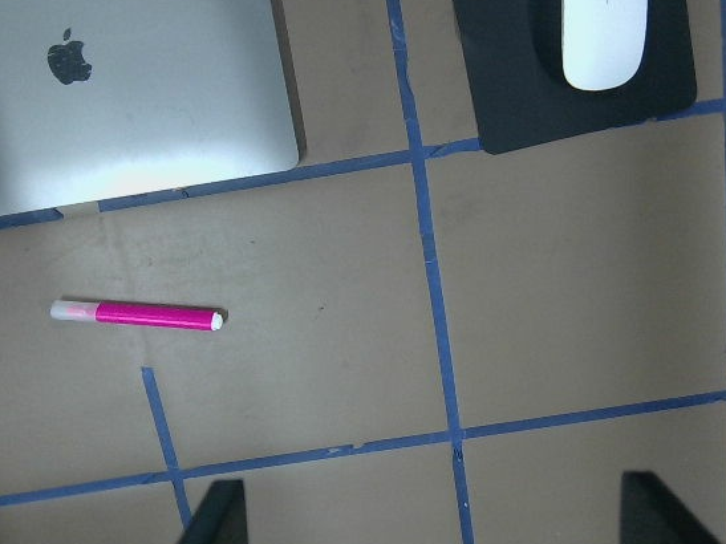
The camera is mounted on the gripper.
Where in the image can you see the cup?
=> Not visible
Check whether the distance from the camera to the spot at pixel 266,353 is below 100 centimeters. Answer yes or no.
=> Yes
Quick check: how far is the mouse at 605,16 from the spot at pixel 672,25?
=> Around 6.0 centimeters
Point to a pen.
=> 137,313
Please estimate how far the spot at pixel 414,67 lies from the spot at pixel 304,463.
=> Around 34.2 centimeters
